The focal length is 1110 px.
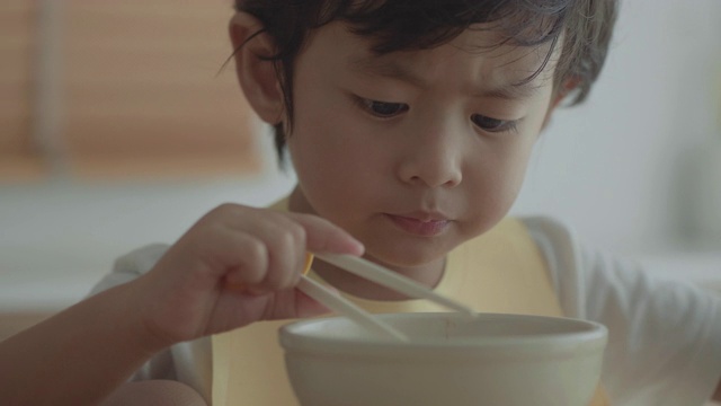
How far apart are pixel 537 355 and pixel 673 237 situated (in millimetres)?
2196

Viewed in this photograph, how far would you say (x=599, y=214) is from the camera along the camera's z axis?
2617mm

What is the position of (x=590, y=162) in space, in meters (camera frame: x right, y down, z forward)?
(0.54, -0.09, 2.60)

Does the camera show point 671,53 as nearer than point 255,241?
No

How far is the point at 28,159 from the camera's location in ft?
7.25

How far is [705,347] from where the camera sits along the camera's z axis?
3.65ft

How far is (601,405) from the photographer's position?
1.02 metres

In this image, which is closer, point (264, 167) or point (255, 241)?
point (255, 241)

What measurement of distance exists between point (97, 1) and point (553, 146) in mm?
1066

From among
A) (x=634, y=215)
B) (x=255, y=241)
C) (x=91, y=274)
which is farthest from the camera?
(x=634, y=215)

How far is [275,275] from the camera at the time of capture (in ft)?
2.23

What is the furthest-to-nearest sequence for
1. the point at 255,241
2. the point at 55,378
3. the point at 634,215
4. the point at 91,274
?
1. the point at 634,215
2. the point at 91,274
3. the point at 55,378
4. the point at 255,241

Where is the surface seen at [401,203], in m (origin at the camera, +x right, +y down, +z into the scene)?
(0.03, 0.00, 0.86)

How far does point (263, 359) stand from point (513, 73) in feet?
1.20

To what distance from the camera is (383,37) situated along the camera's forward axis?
32.7 inches

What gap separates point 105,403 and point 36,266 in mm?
1504

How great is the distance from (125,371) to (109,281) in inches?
10.4

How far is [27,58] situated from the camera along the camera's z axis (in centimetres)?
220

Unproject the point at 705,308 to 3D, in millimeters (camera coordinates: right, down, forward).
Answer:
(348, 106, 1124)

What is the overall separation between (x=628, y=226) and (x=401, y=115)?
1908 mm

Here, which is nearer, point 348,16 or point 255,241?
point 255,241

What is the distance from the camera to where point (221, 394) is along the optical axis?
995 millimetres

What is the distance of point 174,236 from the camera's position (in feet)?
7.58
